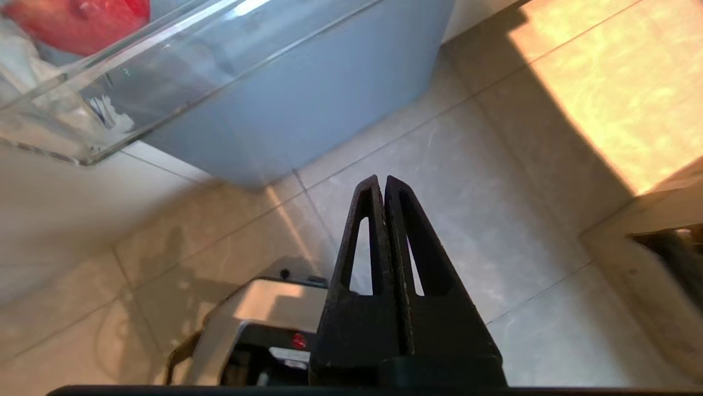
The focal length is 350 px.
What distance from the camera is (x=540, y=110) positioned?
106.5 cm

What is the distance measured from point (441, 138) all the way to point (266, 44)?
71.0cm

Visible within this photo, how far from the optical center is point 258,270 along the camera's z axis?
1071 mm

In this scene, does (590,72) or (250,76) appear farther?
(590,72)

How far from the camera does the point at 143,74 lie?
41.5cm

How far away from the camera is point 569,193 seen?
1.021 metres

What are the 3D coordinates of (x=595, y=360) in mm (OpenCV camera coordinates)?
(666, 442, 963)

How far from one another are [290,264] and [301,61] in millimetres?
662

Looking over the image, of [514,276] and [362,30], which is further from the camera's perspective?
[514,276]

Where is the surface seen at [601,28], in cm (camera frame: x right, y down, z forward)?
(77.3, -53.0, 108.7)

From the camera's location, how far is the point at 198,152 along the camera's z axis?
0.630m

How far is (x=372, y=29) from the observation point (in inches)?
23.20

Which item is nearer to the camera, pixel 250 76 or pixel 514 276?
pixel 250 76

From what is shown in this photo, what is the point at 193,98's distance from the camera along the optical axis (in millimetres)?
501

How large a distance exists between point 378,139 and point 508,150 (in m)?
0.390

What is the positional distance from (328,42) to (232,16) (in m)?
0.178

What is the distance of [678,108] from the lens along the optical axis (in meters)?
1.032
